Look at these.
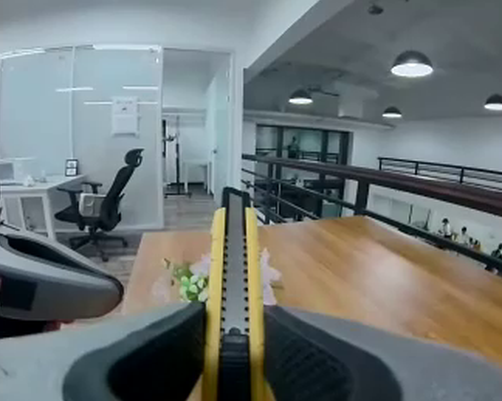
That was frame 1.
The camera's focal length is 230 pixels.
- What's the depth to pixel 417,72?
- About 238 centimetres.
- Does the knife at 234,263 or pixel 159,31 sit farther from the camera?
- Pixel 159,31.
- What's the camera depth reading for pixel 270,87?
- About 505 centimetres.
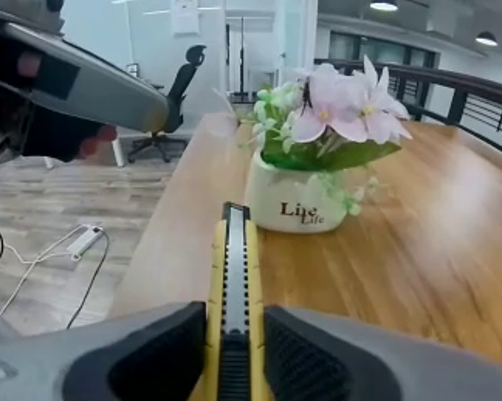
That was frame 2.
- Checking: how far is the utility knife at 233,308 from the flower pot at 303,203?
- About 15 centimetres.
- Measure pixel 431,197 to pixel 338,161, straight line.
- About 27 centimetres.
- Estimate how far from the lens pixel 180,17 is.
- About 220 centimetres.
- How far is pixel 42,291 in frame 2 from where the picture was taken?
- About 88 centimetres.
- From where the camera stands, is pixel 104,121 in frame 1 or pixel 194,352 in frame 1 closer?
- Pixel 194,352 in frame 1.
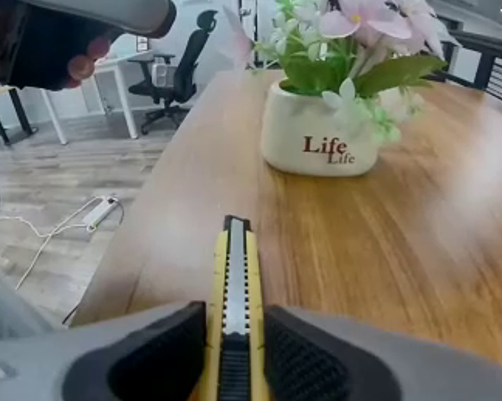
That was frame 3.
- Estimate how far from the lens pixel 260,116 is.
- About 36 centimetres.
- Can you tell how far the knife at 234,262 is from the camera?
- About 13 centimetres.
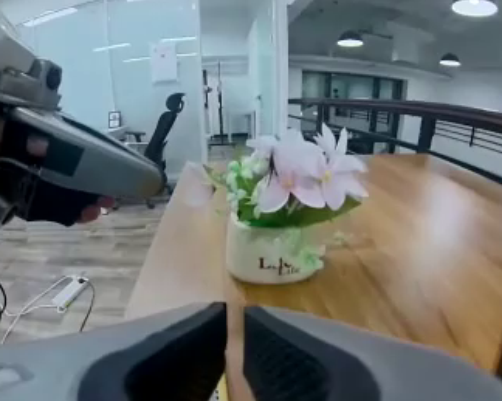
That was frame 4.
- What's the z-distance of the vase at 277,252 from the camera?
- About 26 centimetres.
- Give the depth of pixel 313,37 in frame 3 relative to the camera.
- About 13 centimetres.
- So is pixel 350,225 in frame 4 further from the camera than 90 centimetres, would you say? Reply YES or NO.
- NO.
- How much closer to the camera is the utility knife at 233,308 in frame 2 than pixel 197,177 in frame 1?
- 503 centimetres.
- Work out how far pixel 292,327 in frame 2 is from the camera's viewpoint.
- About 8 centimetres.
